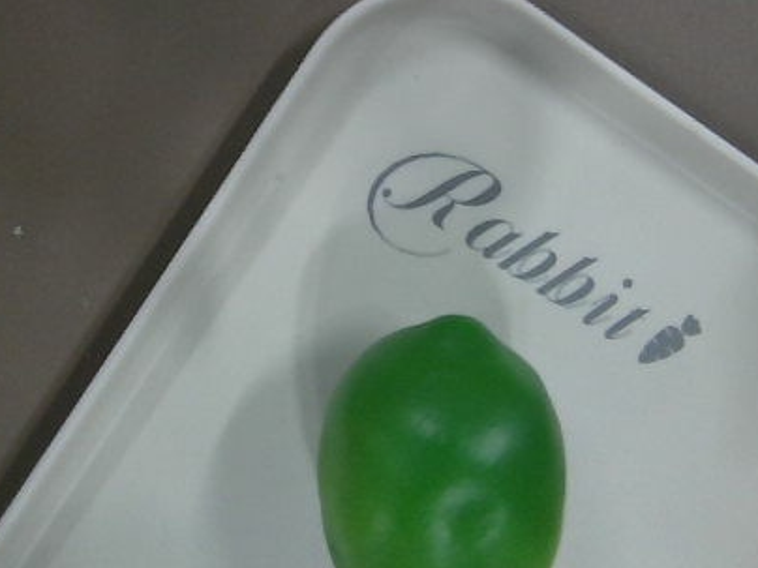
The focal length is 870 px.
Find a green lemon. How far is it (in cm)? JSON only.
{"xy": [443, 454], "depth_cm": 16.5}
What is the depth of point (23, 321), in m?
0.207
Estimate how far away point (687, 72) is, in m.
0.211
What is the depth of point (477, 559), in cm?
16.3
